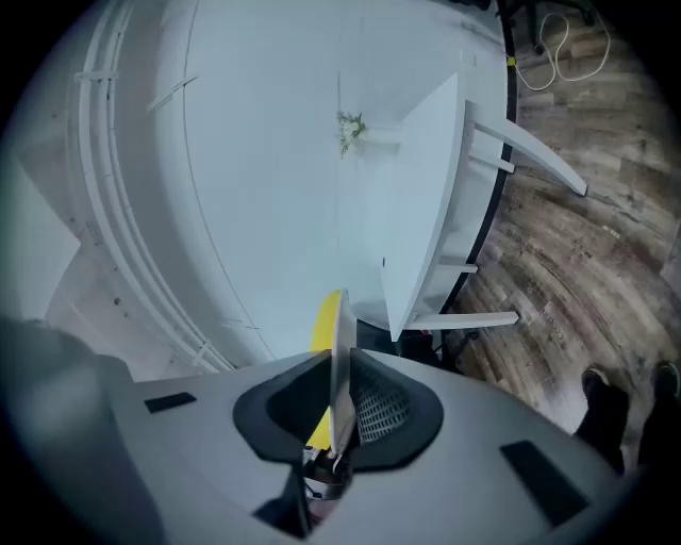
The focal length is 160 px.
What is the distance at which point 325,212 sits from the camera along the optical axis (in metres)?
1.017

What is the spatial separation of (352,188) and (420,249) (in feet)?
2.134

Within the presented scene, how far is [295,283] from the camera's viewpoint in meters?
1.413

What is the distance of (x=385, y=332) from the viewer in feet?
4.369

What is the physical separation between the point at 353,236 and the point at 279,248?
0.588 metres

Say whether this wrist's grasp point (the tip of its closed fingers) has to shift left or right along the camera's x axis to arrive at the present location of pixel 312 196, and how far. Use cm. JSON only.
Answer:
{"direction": "left", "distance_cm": 18.3}

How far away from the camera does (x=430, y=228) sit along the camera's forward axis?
1.308ft

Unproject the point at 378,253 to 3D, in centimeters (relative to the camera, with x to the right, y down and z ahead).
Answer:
(26.6, -12.6, 116.5)

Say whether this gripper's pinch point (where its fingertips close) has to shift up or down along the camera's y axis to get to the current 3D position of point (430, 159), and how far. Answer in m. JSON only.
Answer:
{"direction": "up", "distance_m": 0.371}

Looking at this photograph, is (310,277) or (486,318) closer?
(486,318)

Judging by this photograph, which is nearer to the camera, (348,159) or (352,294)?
(348,159)

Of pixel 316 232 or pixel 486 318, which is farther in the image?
pixel 316 232

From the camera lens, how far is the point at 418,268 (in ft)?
1.552

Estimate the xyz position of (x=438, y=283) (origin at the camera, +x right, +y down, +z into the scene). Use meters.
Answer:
(0.794, 0.105, 1.204)

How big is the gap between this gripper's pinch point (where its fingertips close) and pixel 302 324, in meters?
1.815

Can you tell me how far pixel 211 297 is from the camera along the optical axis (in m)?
1.682

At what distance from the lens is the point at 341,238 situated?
112.2 cm

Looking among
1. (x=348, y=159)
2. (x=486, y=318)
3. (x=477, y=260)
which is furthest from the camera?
(x=477, y=260)

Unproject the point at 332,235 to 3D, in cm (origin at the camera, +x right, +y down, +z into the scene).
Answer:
(-6.8, -24.8, 111.3)

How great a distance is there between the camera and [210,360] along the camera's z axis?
72.09 inches

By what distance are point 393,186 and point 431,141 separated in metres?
0.516

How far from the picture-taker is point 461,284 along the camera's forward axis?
1.204 m

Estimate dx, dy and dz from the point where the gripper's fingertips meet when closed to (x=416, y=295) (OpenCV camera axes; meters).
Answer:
(0.259, 0.030, 0.408)

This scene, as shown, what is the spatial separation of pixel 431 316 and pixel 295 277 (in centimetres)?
108.5

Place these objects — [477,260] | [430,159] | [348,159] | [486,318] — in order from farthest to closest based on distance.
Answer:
[477,260] > [348,159] > [486,318] > [430,159]

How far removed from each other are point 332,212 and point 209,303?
80.58 inches

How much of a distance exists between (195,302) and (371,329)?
7.899ft
